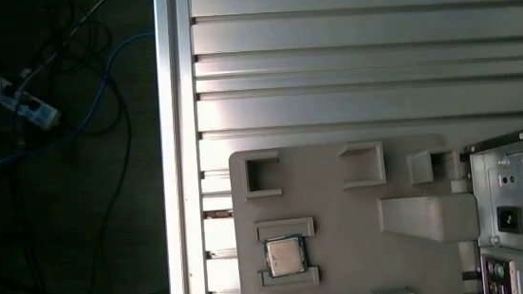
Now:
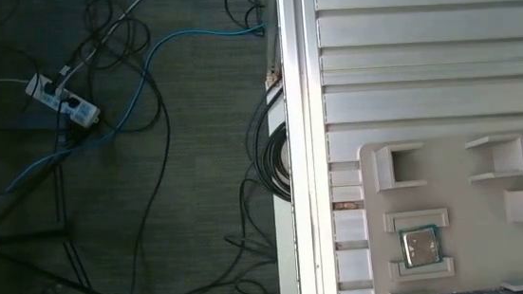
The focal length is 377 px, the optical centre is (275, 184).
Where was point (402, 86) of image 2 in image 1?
[276, 93]
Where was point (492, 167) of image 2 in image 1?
[367, 175]
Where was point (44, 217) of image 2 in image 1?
[3, 220]
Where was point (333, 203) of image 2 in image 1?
[204, 212]
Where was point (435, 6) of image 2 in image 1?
[311, 11]
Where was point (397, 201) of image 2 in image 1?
[264, 210]
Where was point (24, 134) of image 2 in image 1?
out of view
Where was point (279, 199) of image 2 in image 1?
hidden
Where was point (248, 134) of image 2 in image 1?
hidden
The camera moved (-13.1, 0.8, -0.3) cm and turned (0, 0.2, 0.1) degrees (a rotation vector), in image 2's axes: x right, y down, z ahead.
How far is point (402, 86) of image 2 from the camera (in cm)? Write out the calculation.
Same point in image 1: (276, 93)
Lens distortion: small
Corrected for the turn = (276, 93) rotated by (0, -0.2, -0.1) degrees = (275, 93)
Parallax in x = 275 − 402 = -127 px
Pixels from centre = 275 − 275 = 0 px
Depth = (focal length × move right − pixels from centre × move ahead) / parallax = (377 × (-13.1) − 0 × (-0.3)) / (-127) = (-4938.7 − 0) / (-127) = -4938.7 / (-127) = 38.9 cm
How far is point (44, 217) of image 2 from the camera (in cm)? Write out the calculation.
Same point in image 1: (3, 220)
Lens distortion: small
Corrected for the turn = (3, 220) rotated by (0, -0.2, -0.1) degrees = (1, 221)
Parallax in x = 1 − 44 = -43 px
Pixels from centre = 1 − 275 = -274 px
Depth = (focal length × move right − pixels from centre × move ahead) / parallax = (377 × (-13.1) − (-274) × (-0.3)) / (-43) = (-4938.7 − 82.2) / (-43) = -5020.9 / (-43) = 116.8 cm
